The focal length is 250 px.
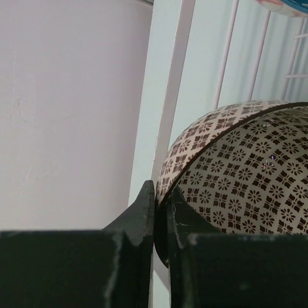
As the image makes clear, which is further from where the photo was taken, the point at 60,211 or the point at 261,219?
the point at 60,211

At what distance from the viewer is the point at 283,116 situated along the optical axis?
5.79 inches

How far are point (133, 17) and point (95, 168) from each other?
0.337 metres

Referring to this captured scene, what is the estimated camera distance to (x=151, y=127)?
0.463m

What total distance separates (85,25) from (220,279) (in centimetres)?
56.6

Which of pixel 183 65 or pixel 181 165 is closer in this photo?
pixel 181 165

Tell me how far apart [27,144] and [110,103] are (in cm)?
18.7

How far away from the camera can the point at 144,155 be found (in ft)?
1.596

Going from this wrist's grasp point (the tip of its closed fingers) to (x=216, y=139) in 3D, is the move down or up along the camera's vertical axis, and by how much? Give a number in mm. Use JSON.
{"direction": "up", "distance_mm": 22}

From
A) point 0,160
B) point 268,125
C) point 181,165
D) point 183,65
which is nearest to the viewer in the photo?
point 181,165

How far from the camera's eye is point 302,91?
19.5cm

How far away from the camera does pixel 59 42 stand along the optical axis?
1.612 feet

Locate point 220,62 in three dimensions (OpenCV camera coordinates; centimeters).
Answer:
(7.8, -10.9, 29.3)

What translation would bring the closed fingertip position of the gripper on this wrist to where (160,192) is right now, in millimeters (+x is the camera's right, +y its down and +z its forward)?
(-2, 1, -36)

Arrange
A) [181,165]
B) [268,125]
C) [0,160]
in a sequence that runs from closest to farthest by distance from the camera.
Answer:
[181,165], [268,125], [0,160]

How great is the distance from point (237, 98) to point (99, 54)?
36.3cm

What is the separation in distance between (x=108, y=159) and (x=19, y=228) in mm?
229

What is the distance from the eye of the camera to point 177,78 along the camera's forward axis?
38.5 cm

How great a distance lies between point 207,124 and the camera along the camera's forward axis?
0.372 ft

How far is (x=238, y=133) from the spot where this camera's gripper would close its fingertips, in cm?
6.0

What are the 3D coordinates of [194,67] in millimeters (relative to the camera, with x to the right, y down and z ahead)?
(56, -119, 343)

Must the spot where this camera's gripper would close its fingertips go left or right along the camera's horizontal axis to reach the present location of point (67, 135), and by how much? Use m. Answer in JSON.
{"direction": "left", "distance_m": 0.183}

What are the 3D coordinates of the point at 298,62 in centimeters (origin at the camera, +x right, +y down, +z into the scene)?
(11.9, -7.6, 20.1)

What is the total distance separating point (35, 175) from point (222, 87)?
16.15 inches

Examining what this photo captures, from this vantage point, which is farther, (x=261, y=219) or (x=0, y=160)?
(x=0, y=160)

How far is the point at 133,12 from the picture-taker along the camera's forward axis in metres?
0.539

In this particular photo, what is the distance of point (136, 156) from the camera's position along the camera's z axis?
1.698 feet
